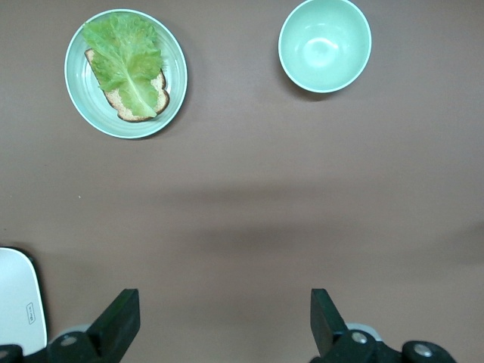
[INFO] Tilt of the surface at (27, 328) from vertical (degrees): 2
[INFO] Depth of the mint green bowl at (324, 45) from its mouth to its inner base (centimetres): 4.1
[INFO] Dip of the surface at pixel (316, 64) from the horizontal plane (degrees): 4
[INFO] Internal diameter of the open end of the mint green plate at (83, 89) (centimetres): 19.0
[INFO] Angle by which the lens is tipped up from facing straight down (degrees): 10
